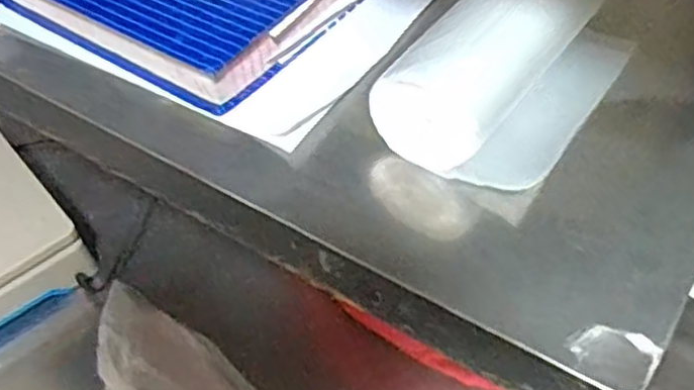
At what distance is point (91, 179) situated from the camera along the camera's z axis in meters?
0.740

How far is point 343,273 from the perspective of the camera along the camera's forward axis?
301 millimetres

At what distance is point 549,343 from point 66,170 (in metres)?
0.605

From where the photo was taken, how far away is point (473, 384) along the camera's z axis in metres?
0.574

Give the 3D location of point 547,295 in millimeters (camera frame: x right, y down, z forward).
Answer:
(75, 37, 277)

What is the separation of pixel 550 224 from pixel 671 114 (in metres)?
0.087

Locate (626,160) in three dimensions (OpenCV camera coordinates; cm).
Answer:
(12.1, -1.6, 31.6)

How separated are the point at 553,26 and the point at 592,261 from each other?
0.106 m

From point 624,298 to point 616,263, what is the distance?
0.052 feet

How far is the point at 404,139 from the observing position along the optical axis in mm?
302

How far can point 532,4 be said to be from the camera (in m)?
0.315

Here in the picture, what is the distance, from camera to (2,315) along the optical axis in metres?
0.602

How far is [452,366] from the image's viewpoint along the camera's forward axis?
22.70 inches

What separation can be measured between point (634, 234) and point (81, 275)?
0.489 meters

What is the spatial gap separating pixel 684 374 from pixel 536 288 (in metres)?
0.348

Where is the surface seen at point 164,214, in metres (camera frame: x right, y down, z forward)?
(-0.171, 0.017, 0.675)

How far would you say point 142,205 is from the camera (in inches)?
27.57

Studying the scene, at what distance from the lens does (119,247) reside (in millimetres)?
665
